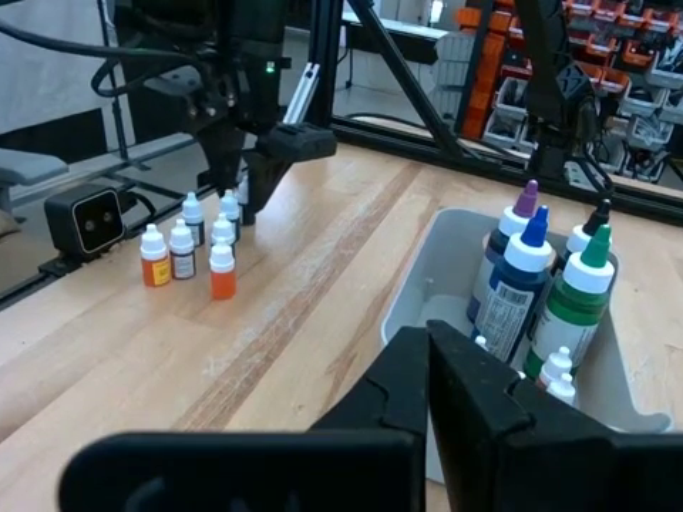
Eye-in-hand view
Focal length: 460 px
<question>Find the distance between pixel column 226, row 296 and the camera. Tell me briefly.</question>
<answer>Pixel column 226, row 296 lies at roughly 0.364 metres from the camera.</answer>
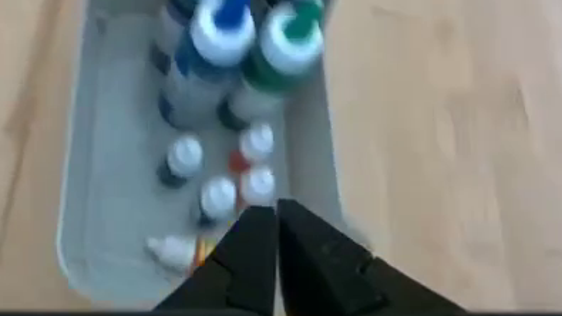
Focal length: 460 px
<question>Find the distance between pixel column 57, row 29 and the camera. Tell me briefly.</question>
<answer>Pixel column 57, row 29 lies at roughly 0.275 metres from the camera.</answer>
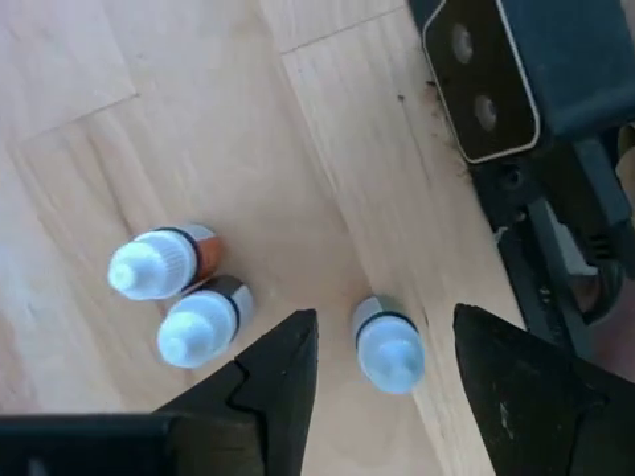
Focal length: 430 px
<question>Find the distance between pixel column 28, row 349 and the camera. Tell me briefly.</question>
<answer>Pixel column 28, row 349 lies at roughly 0.149 metres from the camera.</answer>
